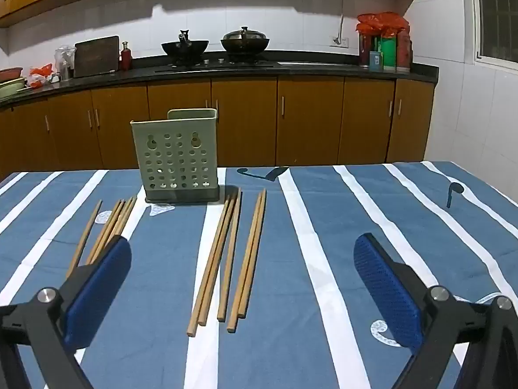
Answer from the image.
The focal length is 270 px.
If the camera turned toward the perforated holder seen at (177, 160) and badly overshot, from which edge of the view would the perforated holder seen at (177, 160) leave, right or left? right
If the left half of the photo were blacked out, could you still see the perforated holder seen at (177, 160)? no
